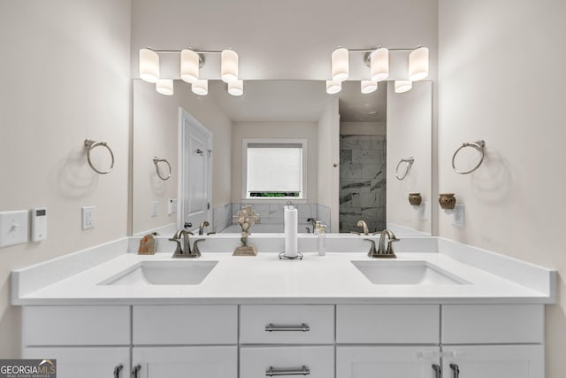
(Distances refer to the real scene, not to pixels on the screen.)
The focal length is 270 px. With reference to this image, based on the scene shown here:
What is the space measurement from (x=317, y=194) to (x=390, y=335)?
3.01ft

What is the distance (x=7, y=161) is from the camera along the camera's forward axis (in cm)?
91

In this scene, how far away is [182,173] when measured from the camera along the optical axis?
1702mm

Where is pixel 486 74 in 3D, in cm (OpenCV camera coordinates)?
(98, -55, 129)

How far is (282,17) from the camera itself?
5.48 ft

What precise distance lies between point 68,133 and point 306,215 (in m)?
1.29

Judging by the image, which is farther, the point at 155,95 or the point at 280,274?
the point at 155,95

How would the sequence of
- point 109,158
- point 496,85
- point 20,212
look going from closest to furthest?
point 20,212, point 496,85, point 109,158

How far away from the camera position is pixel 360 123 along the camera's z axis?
1701mm

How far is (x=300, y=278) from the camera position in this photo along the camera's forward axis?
1.18m

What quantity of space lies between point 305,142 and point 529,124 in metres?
1.06

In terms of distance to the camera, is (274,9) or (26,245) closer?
(26,245)

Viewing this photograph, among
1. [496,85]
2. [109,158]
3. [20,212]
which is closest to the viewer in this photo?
[20,212]

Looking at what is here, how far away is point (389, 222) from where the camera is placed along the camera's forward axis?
1706mm

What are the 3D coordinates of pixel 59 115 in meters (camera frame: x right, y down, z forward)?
(-0.93, -0.31, 1.12)

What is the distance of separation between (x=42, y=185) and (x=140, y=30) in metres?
1.14

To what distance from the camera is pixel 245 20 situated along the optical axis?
1.66m

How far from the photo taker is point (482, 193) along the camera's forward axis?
4.32 feet

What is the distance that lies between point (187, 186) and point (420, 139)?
4.92ft

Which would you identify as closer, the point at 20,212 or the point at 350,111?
the point at 20,212

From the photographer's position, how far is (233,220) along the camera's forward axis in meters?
1.70

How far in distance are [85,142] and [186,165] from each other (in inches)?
21.6

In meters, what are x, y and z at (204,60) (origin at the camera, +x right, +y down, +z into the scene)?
(-0.48, -0.79, 1.66)
